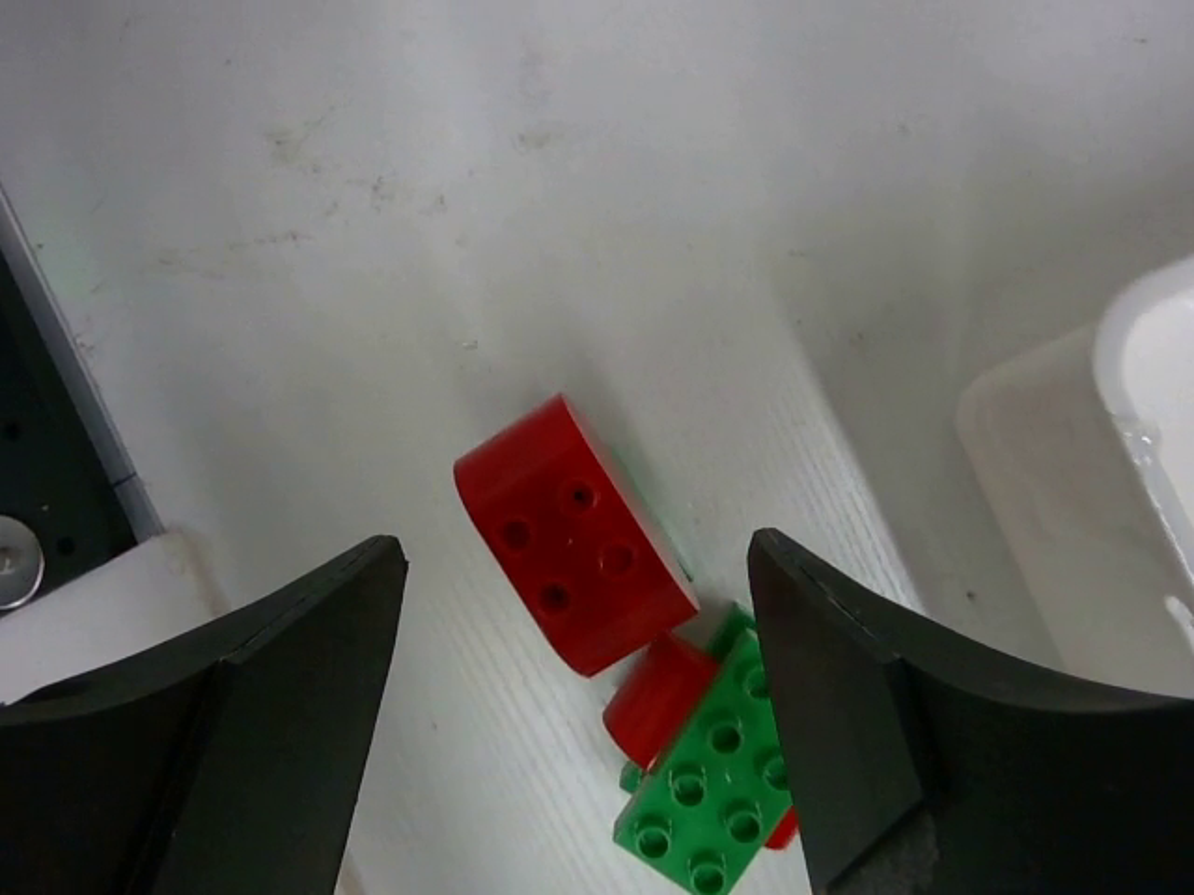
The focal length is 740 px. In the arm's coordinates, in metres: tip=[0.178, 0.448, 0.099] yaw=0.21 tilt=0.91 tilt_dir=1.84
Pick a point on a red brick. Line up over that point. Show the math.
Red brick: at (569, 534)
Going straight down, the gripper lands at: (582, 542)
Gap right in the picture ≈ -0.003 m
Gap up in the picture ≈ 0.003 m
Picture right, in the arm's axes = (cos(yaw), sin(yaw)) = (cos(0.21), sin(0.21)) = (0.978, 0.208)
Picture up, in the arm's axes = (-sin(yaw), cos(yaw)) = (-0.208, 0.978)
Move = gap right × picture right + gap up × picture up = -0.003 × (0.978, 0.208) + 0.003 × (-0.208, 0.978) = (-0.004, 0.002) m
Target = tip + move = (0.178, 0.448) + (-0.004, 0.002) = (0.174, 0.450) m
Length of the move = √((-0.004)² + 0.002²) = 0.004 m
Lined up before the move (within 0.02 m)? 0.004 < 0.02, so yes
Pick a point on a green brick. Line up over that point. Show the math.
Green brick: at (719, 795)
Going straight down, the gripper lands at: (582, 542)
Gap right in the picture ≈ 0.030 m
Gap up in the picture ≈ -0.064 m
Picture right, in the arm's axes = (cos(yaw), sin(yaw)) = (cos(0.21), sin(0.21)) = (0.978, 0.208)
Picture up, in the arm's axes = (-sin(yaw), cos(yaw)) = (-0.208, 0.978)
Move = gap right × picture right + gap up × picture up = 0.030 × (0.978, 0.208) + (-0.064) × (-0.208, 0.978) = (0.043, -0.056) m
Target = tip + move = (0.178, 0.448) + (0.043, -0.056) = (0.221, 0.392) m
Length of the move = √(0.043² + (-0.056)²) = 0.071 m
Lined up before the move (within 0.02 m)? 0.071 ≥ 0.02, so no
